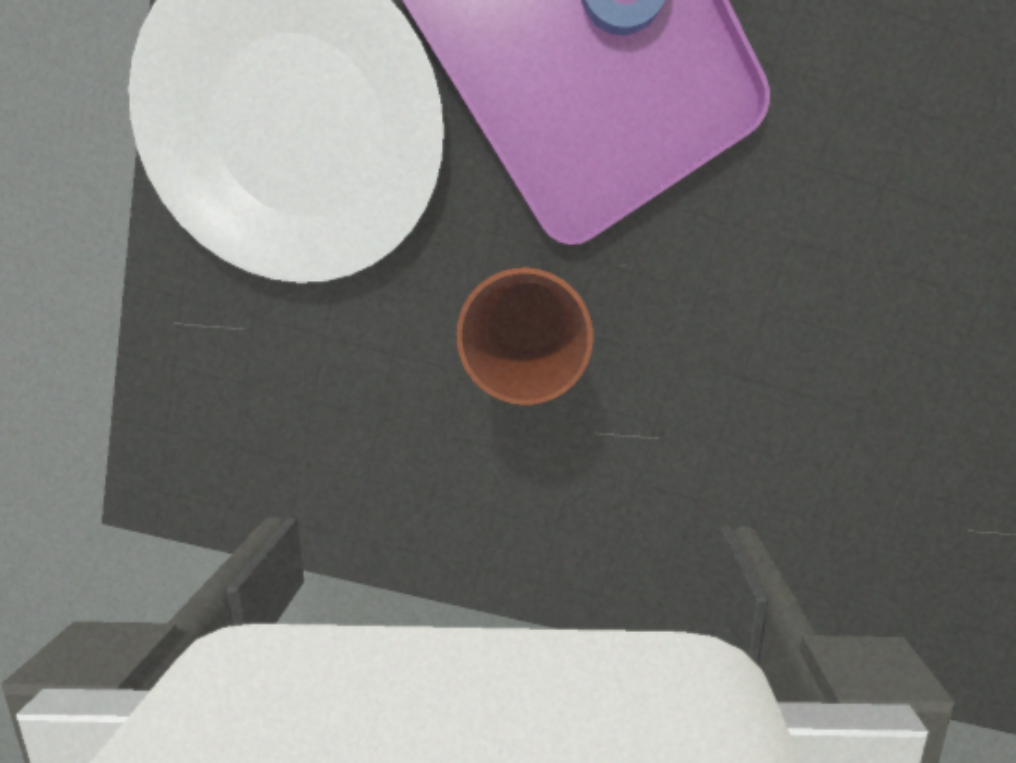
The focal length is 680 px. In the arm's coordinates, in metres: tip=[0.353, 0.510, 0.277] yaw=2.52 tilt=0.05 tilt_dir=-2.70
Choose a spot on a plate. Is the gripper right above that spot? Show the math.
Plate: at (287, 128)
Where the gripper would land: (532, 334)
Error right in the image ~ -0.168 m
Error up in the image ~ 0.135 m
Image right, in the arm's axes = (cos(yaw), sin(yaw)) = (cos(2.52), sin(2.52)) = (-0.813, 0.582)
Image up, in the arm's axes = (-sin(yaw), cos(yaw)) = (-0.582, -0.813)
Move = error right * image right + error up * image up = -0.168 * (-0.813, 0.582) + 0.135 * (-0.582, -0.813) = (0.058, -0.208) m
Target = tip + move = (0.353, 0.510) + (0.058, -0.208) = (0.411, 0.302) m
Length of the move = sqrt(0.058**2 + (-0.208)**2) = 0.216 m
Lined up (within 0.02 m)? 0.216 >= 0.02, so no
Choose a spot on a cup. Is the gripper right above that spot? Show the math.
Cup: at (524, 336)
Where the gripper would land: (532, 334)
Error right in the image ~ -0.006 m
Error up in the image ~ -0.002 m
Image right, in the arm's axes = (cos(yaw), sin(yaw)) = (cos(2.52), sin(2.52)) = (-0.813, 0.582)
Image up, in the arm's axes = (-sin(yaw), cos(yaw)) = (-0.582, -0.813)
Move = error right * image right + error up * image up = -0.006 * (-0.813, 0.582) + (-0.002) * (-0.582, -0.813) = (0.006, -0.002) m
Target = tip + move = (0.353, 0.510) + (0.006, -0.002) = (0.359, 0.508) m
Length of the move = sqrt(0.006**2 + (-0.002)**2) = 0.006 m
Lined up (within 0.02 m)? 0.006 < 0.02, so yes
